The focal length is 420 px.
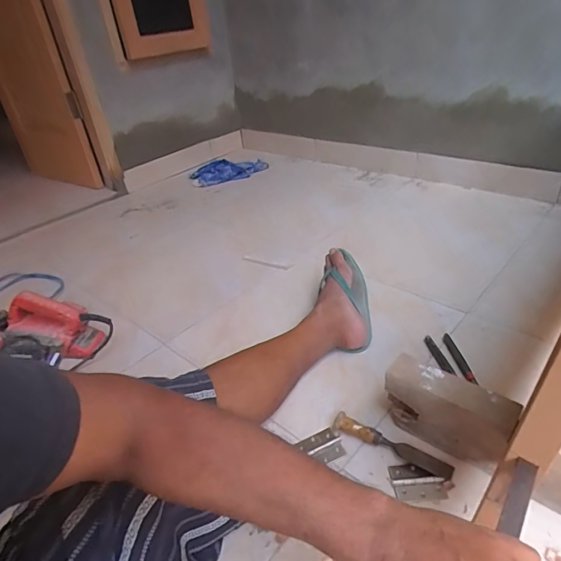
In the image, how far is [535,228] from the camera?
4.081 ft

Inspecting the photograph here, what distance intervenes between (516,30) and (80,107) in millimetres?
1763

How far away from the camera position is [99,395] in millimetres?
351

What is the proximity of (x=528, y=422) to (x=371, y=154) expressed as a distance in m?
1.531

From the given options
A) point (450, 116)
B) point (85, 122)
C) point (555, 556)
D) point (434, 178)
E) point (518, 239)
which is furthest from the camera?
point (85, 122)

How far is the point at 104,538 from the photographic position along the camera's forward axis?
464mm

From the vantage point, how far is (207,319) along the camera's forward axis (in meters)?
1.048

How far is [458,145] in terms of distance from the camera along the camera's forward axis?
4.958 feet

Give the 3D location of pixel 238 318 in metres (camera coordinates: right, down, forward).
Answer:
(-0.102, 0.093, 1.037)

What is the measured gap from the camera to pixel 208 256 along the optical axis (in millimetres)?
1315

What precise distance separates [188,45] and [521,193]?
157.8 cm

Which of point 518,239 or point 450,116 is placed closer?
point 518,239

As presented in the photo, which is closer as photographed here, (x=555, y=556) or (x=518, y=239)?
(x=555, y=556)

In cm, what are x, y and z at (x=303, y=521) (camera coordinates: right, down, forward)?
(1.8, 18.7, 32.8)

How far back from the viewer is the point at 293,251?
49.69 inches

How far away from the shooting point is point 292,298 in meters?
1.085

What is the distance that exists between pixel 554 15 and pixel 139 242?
139.6cm

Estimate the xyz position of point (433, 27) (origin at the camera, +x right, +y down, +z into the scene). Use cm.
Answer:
(50.1, -83.0, 138.0)

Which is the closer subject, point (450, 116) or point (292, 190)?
point (450, 116)

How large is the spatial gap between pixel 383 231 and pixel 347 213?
19.5cm

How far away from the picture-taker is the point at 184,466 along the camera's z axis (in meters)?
0.343

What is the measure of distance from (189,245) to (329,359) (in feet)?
2.188

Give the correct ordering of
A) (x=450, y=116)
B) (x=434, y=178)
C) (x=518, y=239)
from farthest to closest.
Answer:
1. (x=434, y=178)
2. (x=450, y=116)
3. (x=518, y=239)
